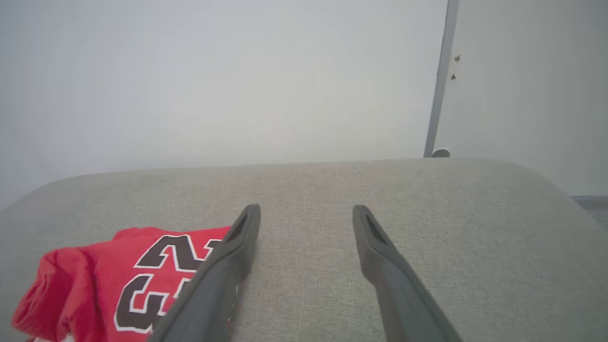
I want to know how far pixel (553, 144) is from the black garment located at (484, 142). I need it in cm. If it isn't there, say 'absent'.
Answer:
absent
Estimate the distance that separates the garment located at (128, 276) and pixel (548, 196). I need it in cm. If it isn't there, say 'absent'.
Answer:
47.7 cm
